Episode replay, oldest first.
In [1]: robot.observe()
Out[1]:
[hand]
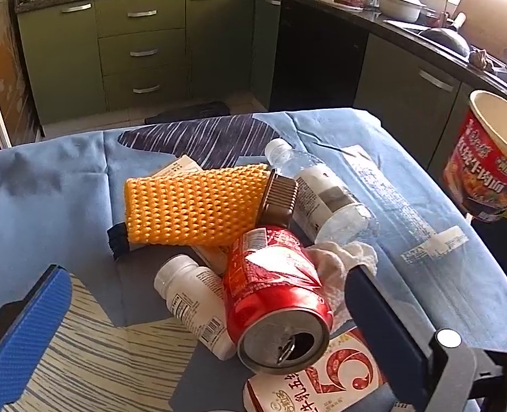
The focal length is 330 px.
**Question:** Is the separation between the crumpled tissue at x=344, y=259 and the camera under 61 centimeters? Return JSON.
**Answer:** {"estimate": true}

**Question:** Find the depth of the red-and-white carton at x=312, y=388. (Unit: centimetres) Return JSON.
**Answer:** {"estimate_cm": 19.8}

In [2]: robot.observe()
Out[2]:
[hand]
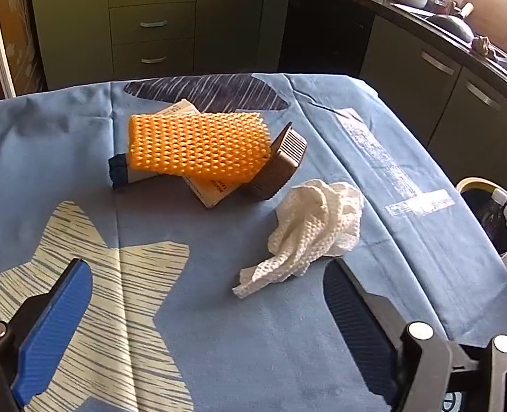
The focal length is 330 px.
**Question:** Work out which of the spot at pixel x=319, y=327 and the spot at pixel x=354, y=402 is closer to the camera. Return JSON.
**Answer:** {"estimate": "spot at pixel x=354, y=402"}

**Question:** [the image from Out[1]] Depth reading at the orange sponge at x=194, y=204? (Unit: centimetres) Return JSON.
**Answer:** {"estimate_cm": 27.5}

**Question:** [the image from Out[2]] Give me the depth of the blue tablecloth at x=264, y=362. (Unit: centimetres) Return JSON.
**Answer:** {"estimate_cm": 22.8}

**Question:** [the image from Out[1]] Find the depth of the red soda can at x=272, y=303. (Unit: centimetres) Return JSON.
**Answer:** {"estimate_cm": 17.7}

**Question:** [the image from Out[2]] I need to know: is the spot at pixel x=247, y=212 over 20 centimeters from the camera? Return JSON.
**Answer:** {"estimate": true}

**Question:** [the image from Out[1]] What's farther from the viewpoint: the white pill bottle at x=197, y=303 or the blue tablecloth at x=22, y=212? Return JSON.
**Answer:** {"estimate": "blue tablecloth"}

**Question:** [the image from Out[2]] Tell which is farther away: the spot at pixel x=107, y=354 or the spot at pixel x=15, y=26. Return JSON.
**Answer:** {"estimate": "spot at pixel x=15, y=26"}

